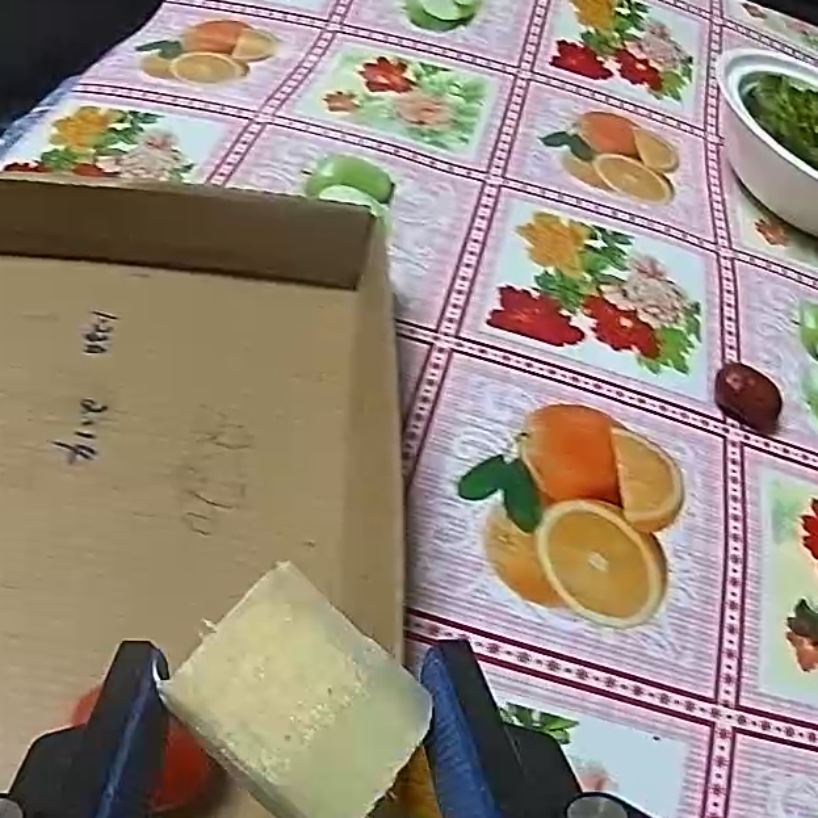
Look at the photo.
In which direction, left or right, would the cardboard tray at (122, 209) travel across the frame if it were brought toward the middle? right
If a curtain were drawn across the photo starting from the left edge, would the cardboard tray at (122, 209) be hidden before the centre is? yes
